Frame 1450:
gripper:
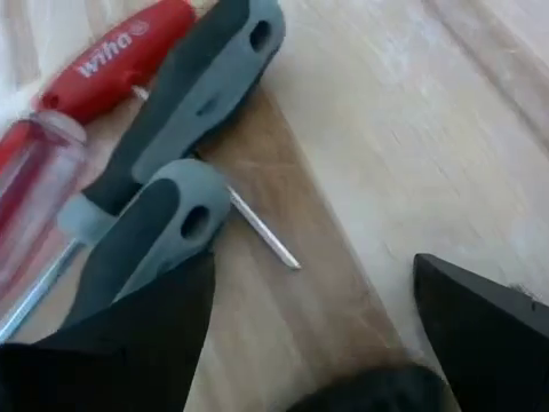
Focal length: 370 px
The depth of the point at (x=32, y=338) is 4.9 inches.
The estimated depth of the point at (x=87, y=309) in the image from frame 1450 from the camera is 3.7 inches.
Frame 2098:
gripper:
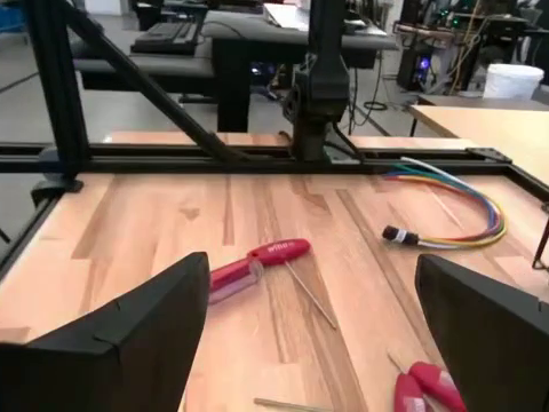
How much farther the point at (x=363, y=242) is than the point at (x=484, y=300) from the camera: 14.9 inches.
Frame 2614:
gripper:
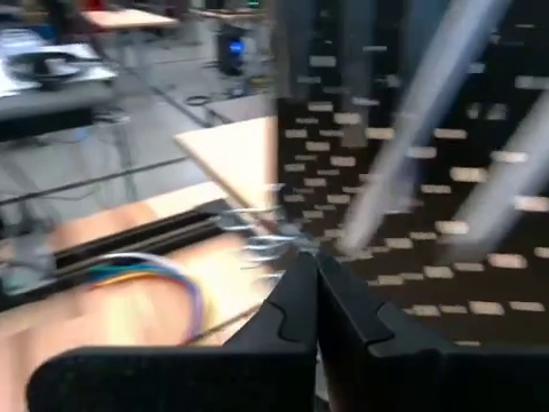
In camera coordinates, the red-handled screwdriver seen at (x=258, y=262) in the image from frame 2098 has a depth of 15.1 inches.
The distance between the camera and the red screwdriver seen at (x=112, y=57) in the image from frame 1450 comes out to 5.4 inches.
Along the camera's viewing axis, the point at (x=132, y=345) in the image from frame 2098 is 2.5 inches out.
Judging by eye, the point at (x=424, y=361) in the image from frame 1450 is 3.8 inches from the camera.
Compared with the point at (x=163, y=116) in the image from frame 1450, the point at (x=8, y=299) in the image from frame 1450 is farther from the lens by 0.8 inches.
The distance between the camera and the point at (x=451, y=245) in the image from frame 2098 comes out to 17.7 inches.
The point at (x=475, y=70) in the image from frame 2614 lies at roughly 5.3 inches from the camera.
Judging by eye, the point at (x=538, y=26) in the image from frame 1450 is 4.8 inches from the camera.
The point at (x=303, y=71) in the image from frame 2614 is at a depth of 8.8 inches.
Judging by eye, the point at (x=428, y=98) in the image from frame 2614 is 6.1 inches from the camera.
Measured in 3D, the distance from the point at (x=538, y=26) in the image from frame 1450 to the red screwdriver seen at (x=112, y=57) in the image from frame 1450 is 5.9 inches.
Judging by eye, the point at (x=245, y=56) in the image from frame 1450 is 4.5 inches from the camera.
